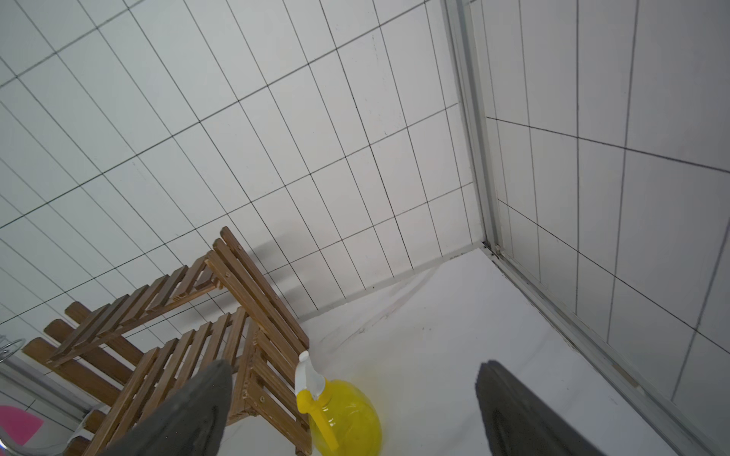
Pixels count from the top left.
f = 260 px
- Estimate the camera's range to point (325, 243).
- 589 mm.
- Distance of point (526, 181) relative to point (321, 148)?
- 368 mm.
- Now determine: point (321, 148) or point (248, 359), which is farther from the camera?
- Point (321, 148).
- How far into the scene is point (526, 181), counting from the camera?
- 436 mm.
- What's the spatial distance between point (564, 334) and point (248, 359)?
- 481 mm.
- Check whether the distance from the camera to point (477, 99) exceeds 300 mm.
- Yes.
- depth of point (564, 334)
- 386 mm.
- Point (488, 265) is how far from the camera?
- 535 mm.
